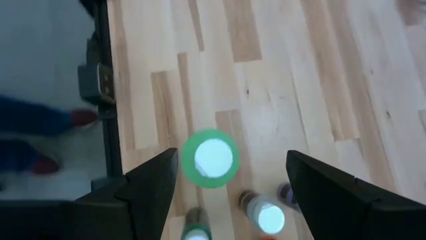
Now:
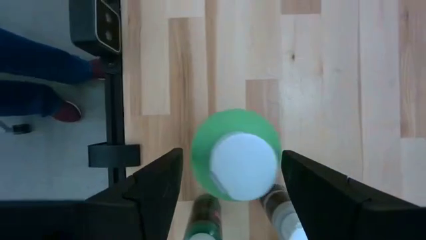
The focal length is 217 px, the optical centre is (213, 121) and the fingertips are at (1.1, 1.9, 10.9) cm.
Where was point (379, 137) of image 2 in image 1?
[319, 143]
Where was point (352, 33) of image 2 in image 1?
[286, 70]
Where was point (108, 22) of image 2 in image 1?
[106, 80]
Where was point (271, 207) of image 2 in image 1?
[246, 205]
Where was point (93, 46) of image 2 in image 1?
[97, 99]
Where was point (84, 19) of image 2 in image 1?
[90, 80]
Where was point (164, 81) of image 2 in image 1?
[151, 120]
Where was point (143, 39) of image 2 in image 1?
[132, 90]
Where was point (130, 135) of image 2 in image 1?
[126, 167]
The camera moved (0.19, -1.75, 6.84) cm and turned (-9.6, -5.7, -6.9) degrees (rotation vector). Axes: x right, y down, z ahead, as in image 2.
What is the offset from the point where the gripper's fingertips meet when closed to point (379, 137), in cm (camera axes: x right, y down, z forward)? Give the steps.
Match in image 1: (319, 143)
Lens distortion: small
Corrected for the turn = (319, 143) rotated by (9.6, 5.7, 6.9) degrees = (345, 121)
Shift in x = 345 - 379 = -34 px
Pixels from centre = 345 - 213 = 132 px
Depth = (focal length * move right - pixels from centre * move ahead) / shift = (217 * 0.19 - 132 * 6.84) / (-34) = (41.23 - 902.88) / (-34) = -861.65 / (-34) = 25.3 cm
Right of the camera ≈ 19.6 cm
Down from the camera ≈ 2.0 cm
From the fingertips = (right, down, depth) - fingertips = (19.6, 2.0, 25.3) - (1.1, 1.9, 10.9) = (18.5, 0.1, 14.4) cm
Between the fingers? no
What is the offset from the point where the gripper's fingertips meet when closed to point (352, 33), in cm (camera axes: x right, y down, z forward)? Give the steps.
Match in image 1: (286, 70)
Lens distortion: small
Corrected for the turn = (286, 70) rotated by (9.6, 5.7, 6.9) degrees = (324, 38)
Shift in x = 324 - 352 = -28 px
Pixels from centre = 324 - 213 = 111 px
Depth = (focal length * move right - pixels from centre * move ahead) / shift = (217 * 0.19 - 111 * 6.84) / (-28) = (41.23 - 759.24) / (-28) = -718.01 / (-28) = 25.6 cm
Right of the camera ≈ 16.7 cm
Down from the camera ≈ -10.5 cm
From the fingertips = (right, down, depth) - fingertips = (16.7, -10.5, 25.6) - (1.1, 1.9, 10.9) = (15.6, -12.4, 14.7) cm
Between the fingers? no
